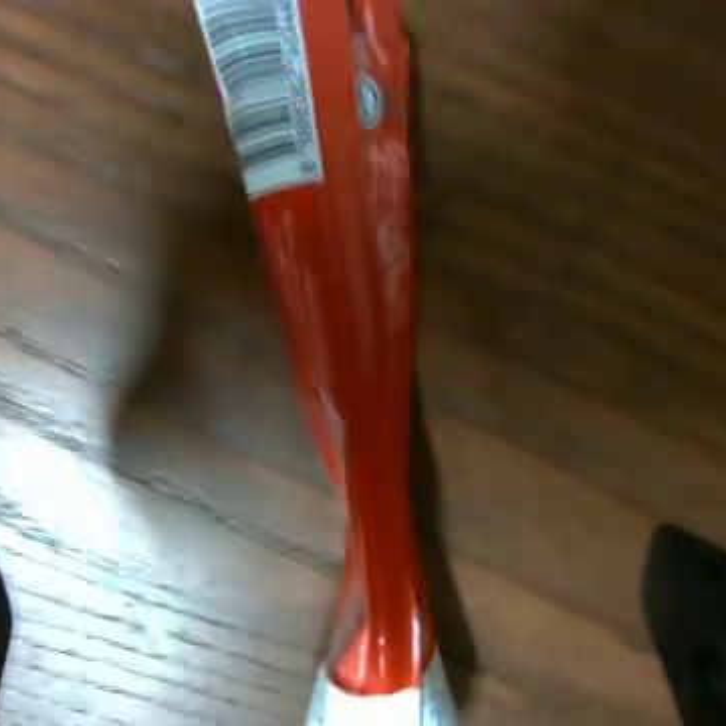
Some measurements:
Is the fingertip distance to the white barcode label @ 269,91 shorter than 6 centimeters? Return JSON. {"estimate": false}
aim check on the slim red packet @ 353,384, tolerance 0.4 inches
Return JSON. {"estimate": false}
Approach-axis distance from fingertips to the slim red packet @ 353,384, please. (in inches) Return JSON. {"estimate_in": 1.0}
